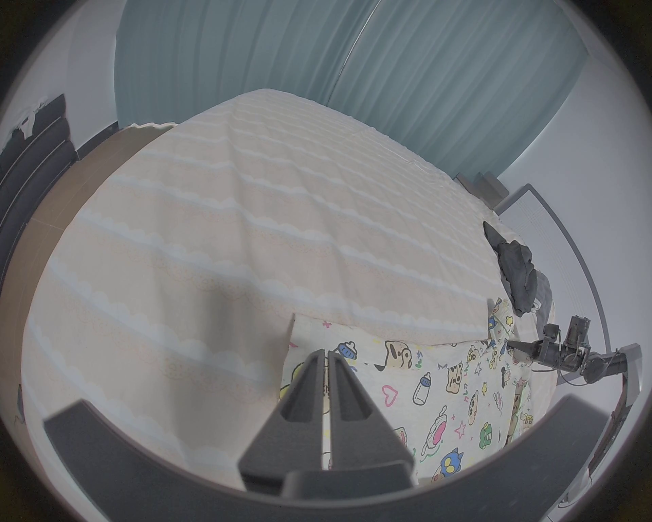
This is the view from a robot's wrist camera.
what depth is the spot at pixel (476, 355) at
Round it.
about 21 centimeters

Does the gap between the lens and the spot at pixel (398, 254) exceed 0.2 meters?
yep

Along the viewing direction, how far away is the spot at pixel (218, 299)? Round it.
about 14 centimeters

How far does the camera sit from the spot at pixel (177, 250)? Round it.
about 14 centimeters

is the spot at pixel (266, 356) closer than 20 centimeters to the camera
yep

